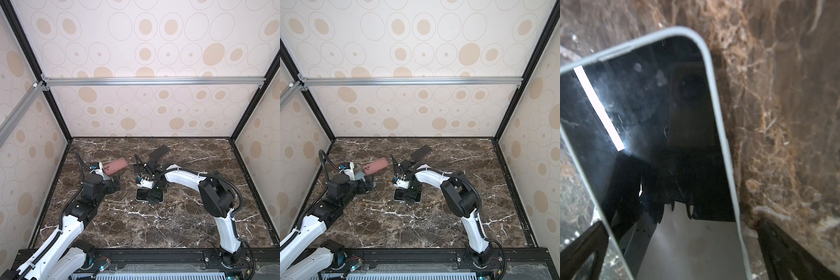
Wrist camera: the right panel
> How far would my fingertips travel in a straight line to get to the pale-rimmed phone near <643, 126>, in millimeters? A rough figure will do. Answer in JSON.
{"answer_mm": 61}
